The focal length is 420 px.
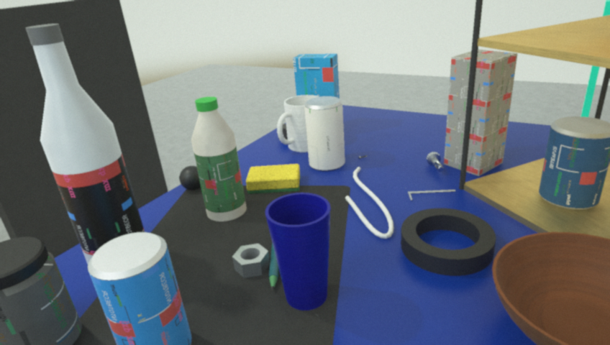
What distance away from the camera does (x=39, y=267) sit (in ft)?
1.30

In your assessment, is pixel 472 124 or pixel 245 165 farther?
pixel 245 165

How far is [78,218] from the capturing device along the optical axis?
0.49 metres

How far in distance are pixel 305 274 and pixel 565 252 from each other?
0.925 ft

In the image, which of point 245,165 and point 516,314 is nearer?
point 516,314

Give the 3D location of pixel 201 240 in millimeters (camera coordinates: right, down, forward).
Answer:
(-146, 96, 595)

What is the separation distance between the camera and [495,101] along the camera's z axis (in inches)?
25.92

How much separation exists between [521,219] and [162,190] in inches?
96.42

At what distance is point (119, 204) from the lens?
0.50m

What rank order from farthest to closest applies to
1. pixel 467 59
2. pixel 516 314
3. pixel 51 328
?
pixel 467 59, pixel 51 328, pixel 516 314

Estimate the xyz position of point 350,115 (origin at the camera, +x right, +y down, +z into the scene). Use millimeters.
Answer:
(111, -139, 1029)

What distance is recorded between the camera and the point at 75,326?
1.444 feet

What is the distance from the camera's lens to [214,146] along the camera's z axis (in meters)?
0.58

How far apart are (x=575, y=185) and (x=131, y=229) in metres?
0.57

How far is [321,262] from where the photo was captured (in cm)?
43.4

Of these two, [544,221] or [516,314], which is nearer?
[516,314]

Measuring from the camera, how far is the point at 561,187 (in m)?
0.57

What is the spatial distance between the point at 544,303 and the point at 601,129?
0.25 m

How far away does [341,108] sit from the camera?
0.73 metres

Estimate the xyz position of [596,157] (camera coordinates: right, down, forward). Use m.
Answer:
(0.367, -0.019, 0.533)

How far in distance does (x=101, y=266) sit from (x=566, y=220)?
0.55 meters

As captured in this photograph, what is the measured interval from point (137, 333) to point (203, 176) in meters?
0.27

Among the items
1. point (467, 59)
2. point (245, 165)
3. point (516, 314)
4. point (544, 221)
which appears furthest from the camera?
point (245, 165)
